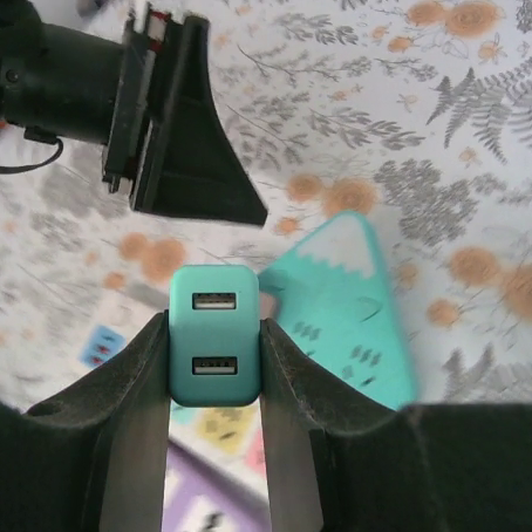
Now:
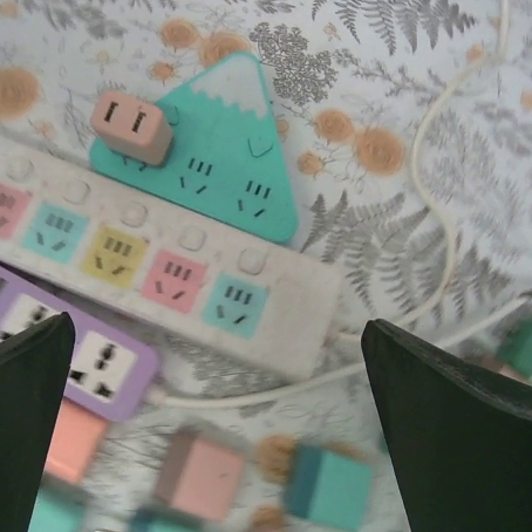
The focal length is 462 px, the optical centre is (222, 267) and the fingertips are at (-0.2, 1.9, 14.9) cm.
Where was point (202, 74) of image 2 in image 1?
[308, 237]
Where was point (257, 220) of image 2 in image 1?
[367, 388]
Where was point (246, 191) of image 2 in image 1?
[355, 357]
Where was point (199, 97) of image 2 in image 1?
[306, 261]
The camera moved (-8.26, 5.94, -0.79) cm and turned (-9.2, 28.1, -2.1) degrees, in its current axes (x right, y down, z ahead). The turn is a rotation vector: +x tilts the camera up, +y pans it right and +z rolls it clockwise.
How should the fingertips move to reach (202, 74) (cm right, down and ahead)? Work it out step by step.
In image 1: (308, 237)
Lens distortion: small
Corrected for the turn = (308, 237) rotated by (9.2, -28.1, 2.1) degrees = (77, 156)
Disparity in x = 77 − 202 = -125 px
Pixels from centre = 77 − 222 = -145 px
Depth = (focal length × move right − pixels from centre × move ahead) ÷ disparity = (462 × (-8.26) − (-145) × (-0.79)) ÷ (-125) = (-3816.12 − 114.55) ÷ (-125) = -3930.67 ÷ (-125) = 31.4 cm
Right of the camera = (x − centre x) × depth ÷ focal length = (202 − 222) × 31.4 ÷ 462 = -1.4 cm
Down from the camera = (y − centre y) × depth ÷ focal length = (74 − 267) × 31.4 ÷ 462 = -13.1 cm
From the fingertips = (right, down, depth) − fingertips = (-1.4, -13.1, 31.4) − (-0.2, 1.9, 14.9) = (-1.2, -15.0, 16.5) cm
Would the fingertips close on that exact spot? no
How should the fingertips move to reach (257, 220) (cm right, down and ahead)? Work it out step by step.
In image 1: (367, 388)
Lens distortion: small
Corrected for the turn = (367, 388) rotated by (9.2, -28.1, 2.1) degrees = (131, 309)
Disparity in x = 131 − 257 = -126 px
Pixels from centre = 131 − 222 = -91 px
Depth = (focal length × move right − pixels from centre × move ahead) ÷ disparity = (462 × (-8.26) − (-91) × (-0.79)) ÷ (-126) = (-3816.12 − 71.89) ÷ (-126) = -3888.01 ÷ (-126) = 30.9 cm
Right of the camera = (x − centre x) × depth ÷ focal length = (257 − 222) × 30.9 ÷ 462 = 2.3 cm
Down from the camera = (y − centre y) × depth ÷ focal length = (220 − 267) × 30.9 ÷ 462 = -3.1 cm
From the fingertips = (right, down, depth) − fingertips = (2.3, -3.1, 30.9) − (-0.2, 1.9, 14.9) = (2.5, -5.0, 16.0) cm
Would the fingertips close on that exact spot? no
